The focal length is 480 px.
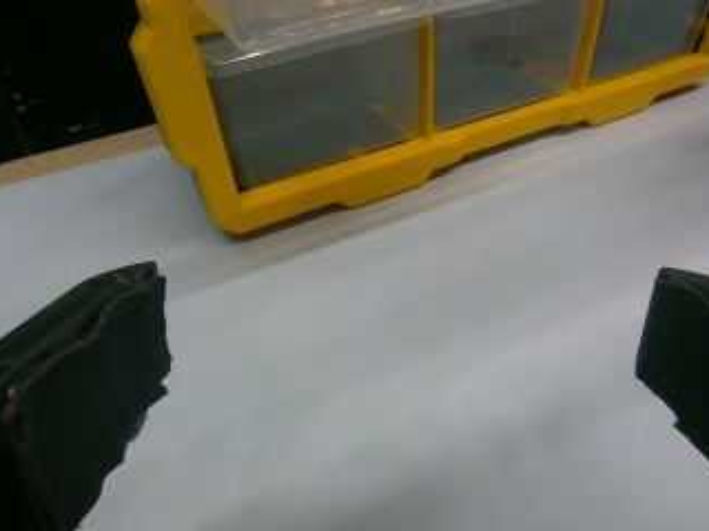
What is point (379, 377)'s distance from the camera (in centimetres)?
19.7

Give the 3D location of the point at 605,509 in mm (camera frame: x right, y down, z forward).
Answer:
(80, 78, 151)

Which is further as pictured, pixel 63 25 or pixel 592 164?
pixel 63 25

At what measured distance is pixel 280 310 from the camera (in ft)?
0.754

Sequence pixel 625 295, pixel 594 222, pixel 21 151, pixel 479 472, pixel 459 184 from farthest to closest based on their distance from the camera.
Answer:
pixel 21 151
pixel 459 184
pixel 594 222
pixel 625 295
pixel 479 472

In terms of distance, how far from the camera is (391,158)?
28.1 centimetres

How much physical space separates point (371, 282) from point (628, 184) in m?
0.169

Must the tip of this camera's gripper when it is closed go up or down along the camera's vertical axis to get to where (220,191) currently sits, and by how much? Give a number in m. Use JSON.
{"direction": "up", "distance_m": 0.045}

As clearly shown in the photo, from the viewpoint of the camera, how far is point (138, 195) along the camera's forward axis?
1.045 feet

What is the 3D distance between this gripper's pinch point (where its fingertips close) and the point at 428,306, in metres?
0.114

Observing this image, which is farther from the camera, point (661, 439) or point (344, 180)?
point (344, 180)

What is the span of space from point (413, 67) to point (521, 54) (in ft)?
0.255

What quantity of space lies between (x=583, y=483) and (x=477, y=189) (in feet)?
0.586

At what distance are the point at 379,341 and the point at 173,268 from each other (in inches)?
4.85

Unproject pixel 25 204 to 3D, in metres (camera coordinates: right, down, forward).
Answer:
(-0.222, -0.041, 0.323)

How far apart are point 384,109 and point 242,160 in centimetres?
8.4

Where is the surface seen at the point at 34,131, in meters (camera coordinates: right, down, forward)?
(-0.926, -0.388, 1.384)

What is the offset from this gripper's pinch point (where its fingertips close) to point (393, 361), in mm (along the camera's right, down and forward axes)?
(6, 33, 89)

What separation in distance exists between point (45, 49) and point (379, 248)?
1.683 metres

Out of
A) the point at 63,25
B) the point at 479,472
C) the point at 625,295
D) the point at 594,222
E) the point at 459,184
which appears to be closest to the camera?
the point at 479,472

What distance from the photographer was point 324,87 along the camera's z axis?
247 millimetres

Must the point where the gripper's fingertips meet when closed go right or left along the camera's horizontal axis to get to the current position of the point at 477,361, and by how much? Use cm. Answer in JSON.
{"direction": "right", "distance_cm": 4.1}

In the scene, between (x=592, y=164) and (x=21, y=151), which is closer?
(x=592, y=164)

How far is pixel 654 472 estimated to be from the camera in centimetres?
15.9

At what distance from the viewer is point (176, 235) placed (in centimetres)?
28.3

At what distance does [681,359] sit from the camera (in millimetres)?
68

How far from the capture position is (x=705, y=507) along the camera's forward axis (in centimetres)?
14.9
